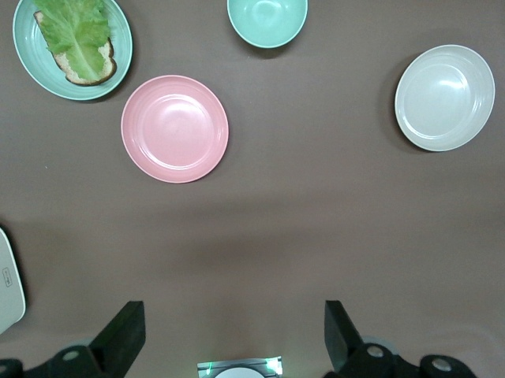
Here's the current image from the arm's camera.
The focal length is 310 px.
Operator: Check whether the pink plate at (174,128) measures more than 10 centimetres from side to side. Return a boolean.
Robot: True
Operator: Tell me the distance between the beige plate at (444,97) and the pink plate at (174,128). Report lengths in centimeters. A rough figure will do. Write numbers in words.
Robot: Fifty-three centimetres
